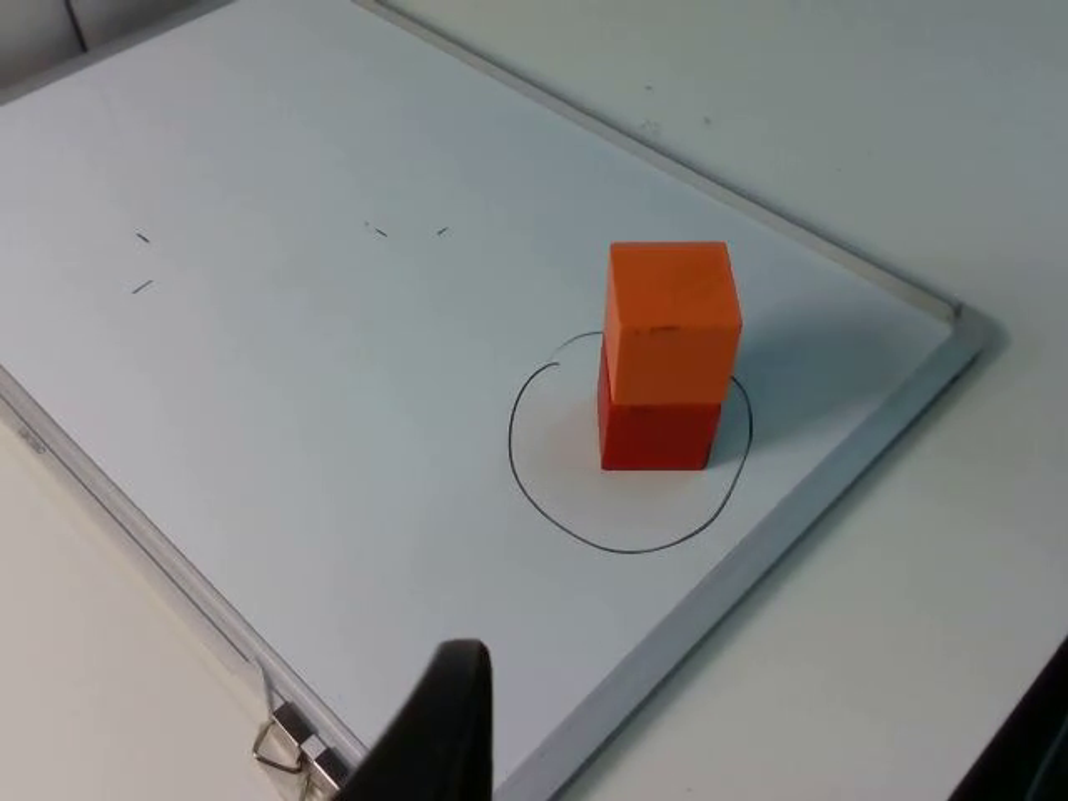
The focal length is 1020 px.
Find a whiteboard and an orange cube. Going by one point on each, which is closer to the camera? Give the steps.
Whiteboard: at (302, 246), depth ~ 59.6 cm
Orange cube: at (673, 316), depth ~ 41.3 cm
Comparison: 41.3 < 59.6
Closer to the camera: orange cube
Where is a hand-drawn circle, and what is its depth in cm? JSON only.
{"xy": [688, 534], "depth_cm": 46.6}
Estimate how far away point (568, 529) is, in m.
0.47
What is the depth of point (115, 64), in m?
0.72
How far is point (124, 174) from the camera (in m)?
0.64
